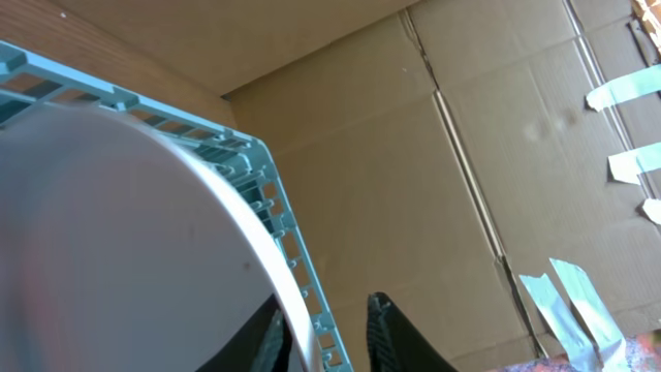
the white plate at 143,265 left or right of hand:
Left
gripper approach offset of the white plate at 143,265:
0.033 m
